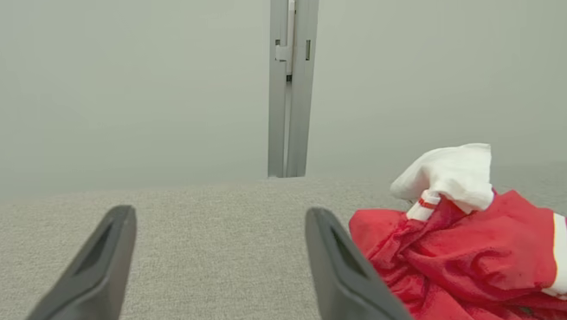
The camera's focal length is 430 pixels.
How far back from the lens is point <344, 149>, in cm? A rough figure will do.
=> 89 centimeters
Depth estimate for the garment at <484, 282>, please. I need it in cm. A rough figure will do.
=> 28 centimeters
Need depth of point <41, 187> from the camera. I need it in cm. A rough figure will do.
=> 77 centimeters
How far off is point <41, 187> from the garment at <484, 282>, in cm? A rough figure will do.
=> 77 centimeters
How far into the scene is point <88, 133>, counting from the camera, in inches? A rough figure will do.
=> 30 inches
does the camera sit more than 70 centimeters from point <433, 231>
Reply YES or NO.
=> NO
